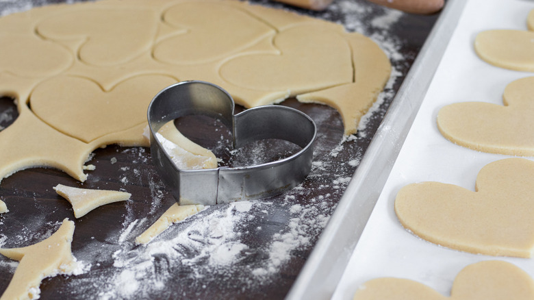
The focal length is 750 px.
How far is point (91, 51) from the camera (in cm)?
42.5
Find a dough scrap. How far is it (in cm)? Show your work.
Position in the image: (89, 198)
Opposite edges: (55, 192), (129, 198)
Size in the image = sqrt((129 - 55)^2 + (198 - 192)^2) = 74 px
Actual size ≈ 3.2 cm
Depth = focal length * actual size / size in the image = 750 * 3.2 / 74 = 32.4 cm
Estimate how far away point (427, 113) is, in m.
0.36
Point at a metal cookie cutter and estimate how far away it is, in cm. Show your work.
Position in the image: (241, 135)
Opposite edges: (150, 129), (311, 163)
Size in the image = sqrt((311 - 150)^2 + (163 - 129)^2) = 165 px
Actual size ≈ 7.5 cm
Depth = focal length * actual size / size in the image = 750 * 7.5 / 165 = 34.1 cm
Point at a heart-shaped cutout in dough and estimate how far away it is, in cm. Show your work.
Position in the image: (94, 105)
Opposite edges: (31, 109), (175, 81)
Size in the image = sqrt((175 - 31)^2 + (109 - 81)^2) = 147 px
Actual size ≈ 7.5 cm
Depth = focal length * actual size / size in the image = 750 * 7.5 / 147 = 38.3 cm
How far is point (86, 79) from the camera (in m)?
0.40
